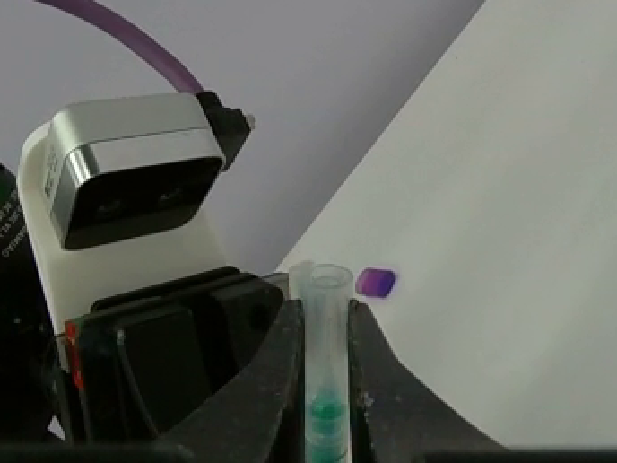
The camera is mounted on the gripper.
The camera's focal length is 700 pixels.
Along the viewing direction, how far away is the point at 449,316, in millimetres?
The depth is 526 mm.
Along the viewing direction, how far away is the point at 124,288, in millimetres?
The depth is 212 mm.
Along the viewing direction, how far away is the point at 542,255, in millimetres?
The depth is 493 mm.
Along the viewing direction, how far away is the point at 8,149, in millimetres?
The depth is 706 mm.
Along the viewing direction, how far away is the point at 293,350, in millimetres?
The depth is 117 mm.
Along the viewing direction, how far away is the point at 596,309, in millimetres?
The depth is 430 mm.
